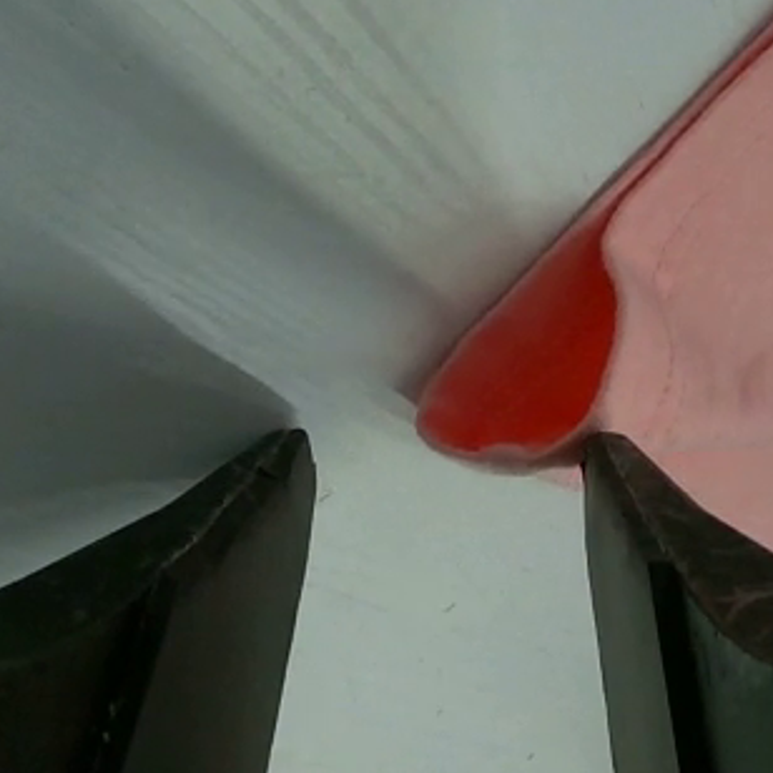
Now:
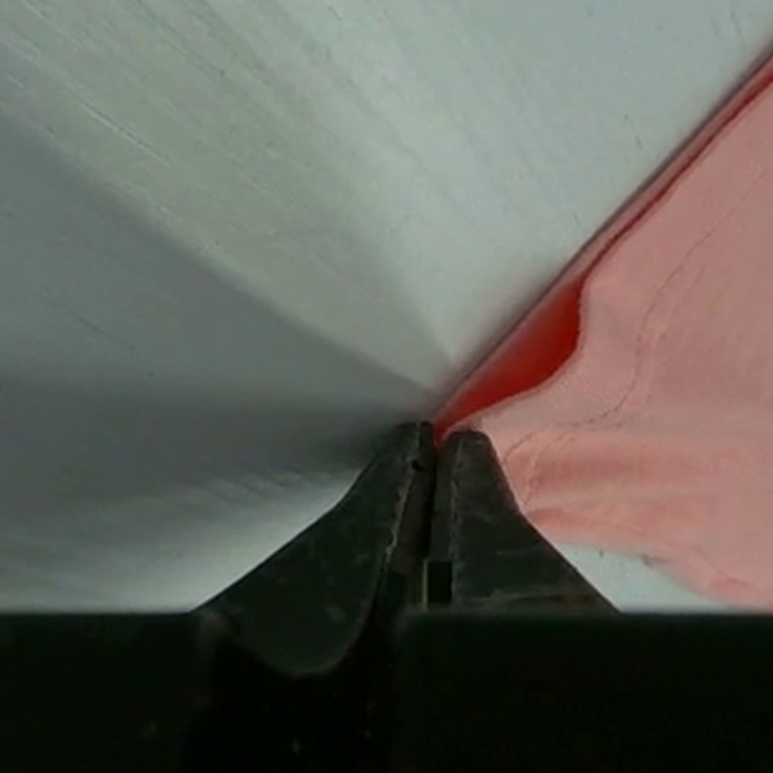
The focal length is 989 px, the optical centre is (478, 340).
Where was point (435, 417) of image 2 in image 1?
[449, 358]
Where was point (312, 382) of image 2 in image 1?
[341, 319]
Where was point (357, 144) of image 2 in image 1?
[389, 93]
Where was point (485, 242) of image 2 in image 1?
[500, 193]
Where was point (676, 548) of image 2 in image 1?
hidden
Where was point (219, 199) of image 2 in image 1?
[266, 138]
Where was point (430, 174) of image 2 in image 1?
[452, 125]
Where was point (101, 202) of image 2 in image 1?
[164, 135]
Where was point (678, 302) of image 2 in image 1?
[677, 261]
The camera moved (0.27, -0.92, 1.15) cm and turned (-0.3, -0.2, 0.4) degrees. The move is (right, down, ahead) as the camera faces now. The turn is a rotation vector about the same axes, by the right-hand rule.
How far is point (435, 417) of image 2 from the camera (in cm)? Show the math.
Same point in image 1: (449, 358)
Lens distortion: small
Corrected for the turn = (449, 358) rotated by (0.3, 0.2, -0.4) degrees = (453, 353)
Parallax in y = 353 - 417 = -64 px
Pixels from centre = 353 - 340 = 13 px
Depth = (focal length * move down - pixels from centre * move ahead) / parallax = (989 * (-0.92) - 13 * 1.15) / (-64) = (-909.88 - 14.95) / (-64) = -924.83 / (-64) = 14.5 cm
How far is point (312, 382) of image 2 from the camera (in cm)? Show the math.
Same point in image 1: (341, 319)
Lens distortion: small
Corrected for the turn = (341, 319) rotated by (0.3, 0.2, -0.4) degrees = (344, 315)
Parallax in y = 315 - 382 = -67 px
Pixels from centre = 315 - 340 = -25 px
Depth = (focal length * move down - pixels from centre * move ahead) / parallax = (989 * (-0.92) - (-25) * 1.15) / (-67) = (-909.88 - (-28.75)) / (-67) = -881.13 / (-67) = 13.2 cm
